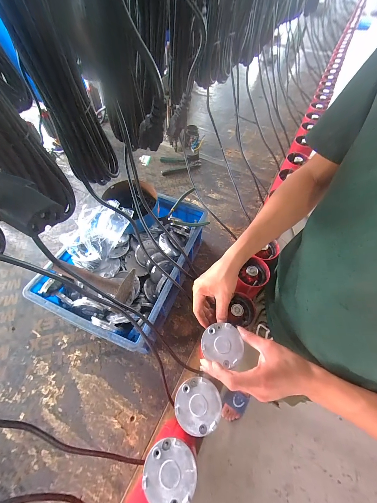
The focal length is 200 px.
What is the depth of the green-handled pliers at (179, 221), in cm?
56.4
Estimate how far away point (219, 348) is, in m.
0.349
